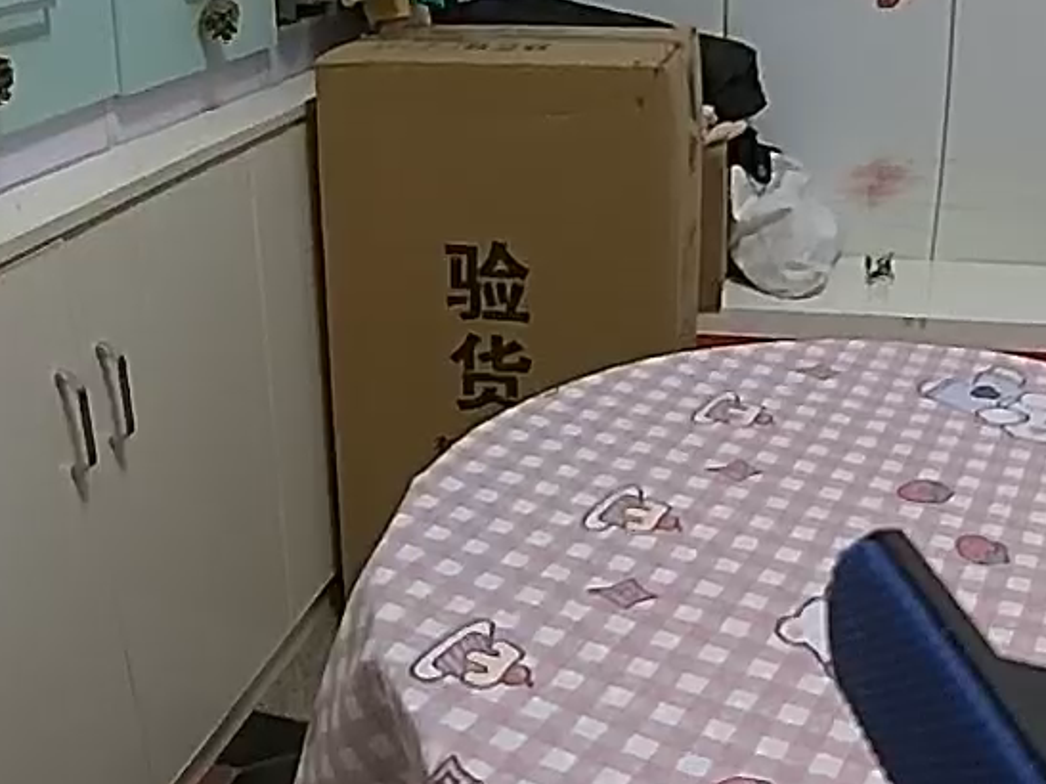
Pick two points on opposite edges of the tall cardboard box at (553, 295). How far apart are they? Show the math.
Physical size ≈ 47.1 cm
Edges: (327, 308), (697, 288)
Size in the image = sqrt((697 - 327)^2 + (308 - 288)^2) = 371 px
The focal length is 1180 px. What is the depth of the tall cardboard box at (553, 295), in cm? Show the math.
Depth = focal length * physical size / size in the image = 1180 * 47.1 / 371 = 149.8 cm
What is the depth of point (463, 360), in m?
1.475
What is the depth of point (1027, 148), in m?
1.783
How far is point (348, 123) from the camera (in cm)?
144.4
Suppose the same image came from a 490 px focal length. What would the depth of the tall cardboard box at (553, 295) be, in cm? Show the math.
Depth = focal length * physical size / size in the image = 490 * 47.1 / 371 = 62.2 cm
